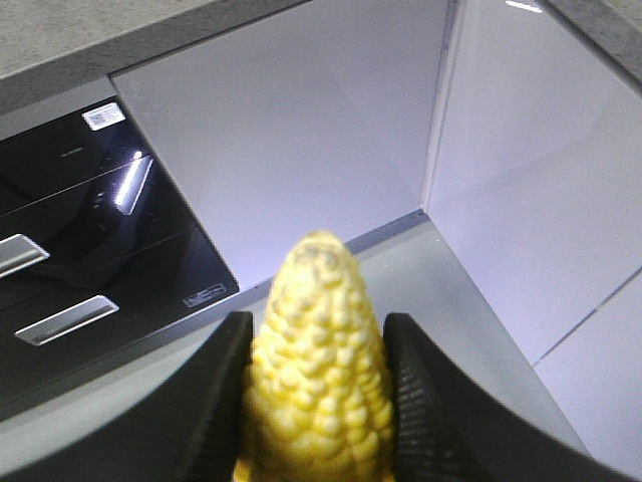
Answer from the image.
| shallower of the surface at (148, 372) and the surface at (525, 298) | The surface at (525, 298) |
| the surface at (52, 291) compared to the surface at (123, 330), nearer | The surface at (52, 291) |
| distance between the surface at (123, 330) and the surface at (601, 233) | 935 mm |
| the surface at (185, 410) distance from viewpoint | 75 mm |
| camera depth of the surface at (346, 48) | 694 mm |
